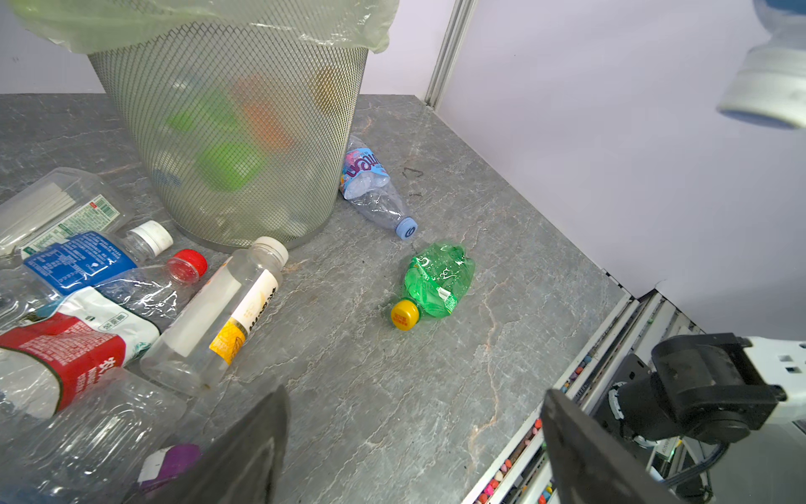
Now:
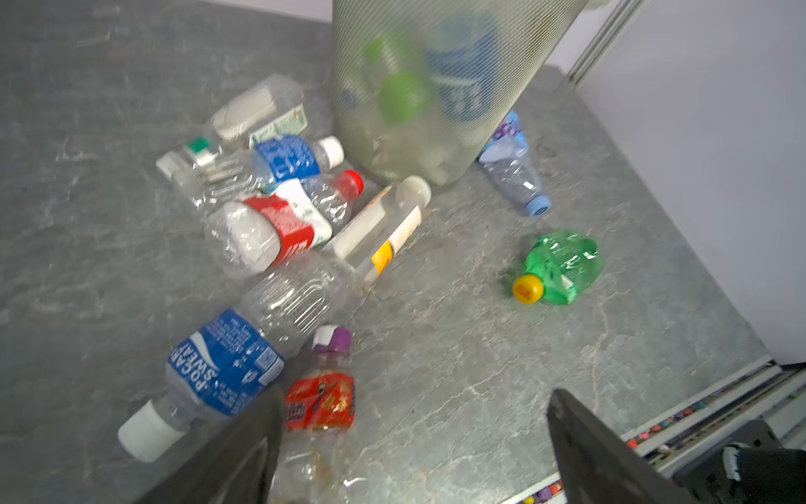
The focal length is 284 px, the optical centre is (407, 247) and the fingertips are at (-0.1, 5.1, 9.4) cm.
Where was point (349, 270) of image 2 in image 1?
[180, 372]
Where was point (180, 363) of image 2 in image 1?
out of view
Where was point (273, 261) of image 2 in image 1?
[59, 400]
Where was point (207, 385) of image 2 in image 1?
out of view
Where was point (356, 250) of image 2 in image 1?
[201, 340]
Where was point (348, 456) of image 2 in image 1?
out of view
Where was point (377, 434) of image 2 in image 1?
out of view
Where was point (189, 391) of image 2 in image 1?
out of view
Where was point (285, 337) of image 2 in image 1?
[77, 499]
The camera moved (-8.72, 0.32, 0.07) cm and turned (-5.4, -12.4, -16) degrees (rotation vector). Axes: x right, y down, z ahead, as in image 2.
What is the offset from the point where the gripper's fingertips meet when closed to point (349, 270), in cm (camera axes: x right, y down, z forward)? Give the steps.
Same point in image 1: (180, 372)
Lens distortion: small
Corrected for the turn = (180, 372) rotated by (5.4, 12.4, 16) degrees = (253, 279)
Parallax in x = 253 - 349 = -96 px
Pixels from centre = 253 - 407 = -154 px
Depth = (focal length * move right - pixels from centre * move ahead) / parallax = (284 * (-8.72) - (-154) * 0.07) / (-96) = (-2476.48 - (-10.78)) / (-96) = -2465.7 / (-96) = 25.7 cm
Right of the camera ≈ -5.3 cm
Down from the camera ≈ 1.9 cm
From the fingertips = (right, down, depth) - fingertips = (-5.3, 1.9, 25.7) - (-0.1, 5.1, 9.4) = (-5.2, -3.2, 16.3) cm
Between the fingers? no
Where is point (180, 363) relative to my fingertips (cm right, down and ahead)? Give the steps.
Same point in image 1: out of view, so can't triangulate
Estimated depth ≈ 18.7 cm
Right of the camera ≈ -15.0 cm
Down from the camera ≈ 7.1 cm
From the fingertips = (right, down, depth) - fingertips = (-15.0, 7.1, 18.7) - (-0.1, 5.1, 9.4) = (-14.9, 2.0, 9.3) cm
Between the fingers? no
